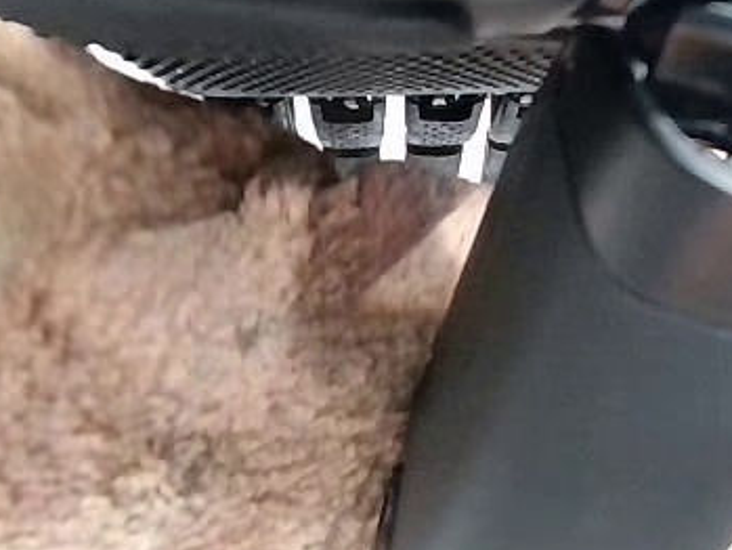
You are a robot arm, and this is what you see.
I need to know: is the surface at column 561, row 162 nearer the camera than the surface at column 225, row 504 is?
(1) Yes
(2) No
1
Tell me the distance from the camera to the surface at column 108, row 196.
(1) 170 millimetres
(2) 83 millimetres
2
So how far away from us is the surface at column 565, row 85 in this picture?
(1) 37 millimetres
(2) 65 millimetres
2
How far is the surface at column 403, row 59 from where the picture was taken?
(1) 72 millimetres
(2) 42 millimetres
1
Where along the depth axis is the surface at column 84, row 223, counting from the camera?
(1) 59 millimetres
(2) 83 millimetres
2
